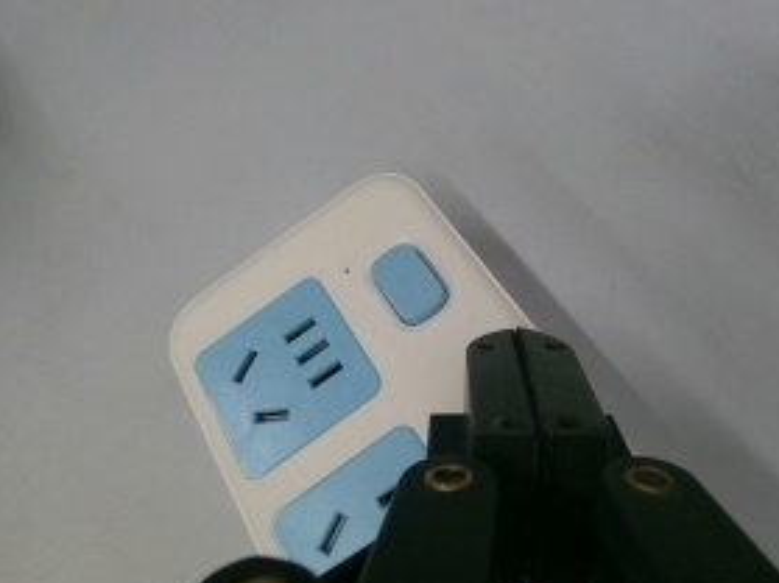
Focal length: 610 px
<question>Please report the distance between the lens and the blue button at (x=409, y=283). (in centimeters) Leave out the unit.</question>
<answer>13</answer>
